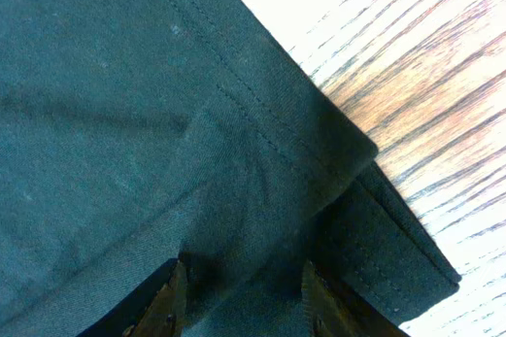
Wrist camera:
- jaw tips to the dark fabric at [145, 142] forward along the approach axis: 0.044m.
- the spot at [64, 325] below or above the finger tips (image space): Below.
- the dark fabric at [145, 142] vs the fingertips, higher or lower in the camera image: Higher.
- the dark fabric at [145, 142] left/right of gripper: Left.
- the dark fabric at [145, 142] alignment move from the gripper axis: Left: 0.039m, up: 0.026m.
